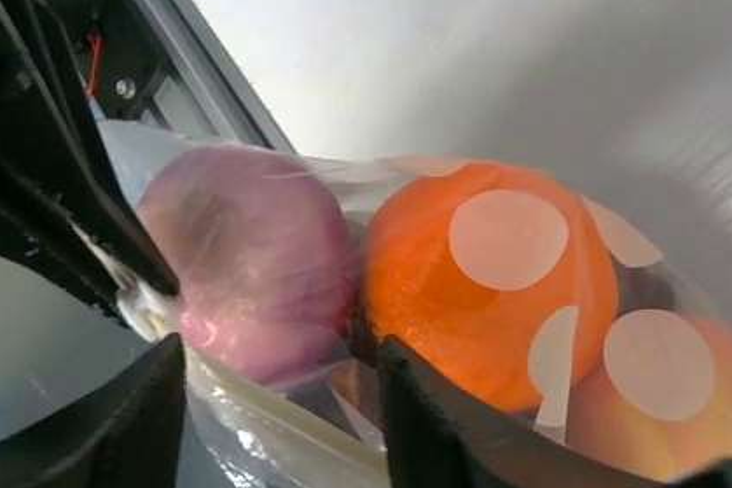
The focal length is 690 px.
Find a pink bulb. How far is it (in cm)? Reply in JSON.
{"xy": [250, 230], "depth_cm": 18.7}
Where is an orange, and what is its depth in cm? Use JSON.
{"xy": [479, 250], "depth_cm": 17.3}
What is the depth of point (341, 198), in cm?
19.3
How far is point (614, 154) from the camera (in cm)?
28.4
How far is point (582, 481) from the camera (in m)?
0.069
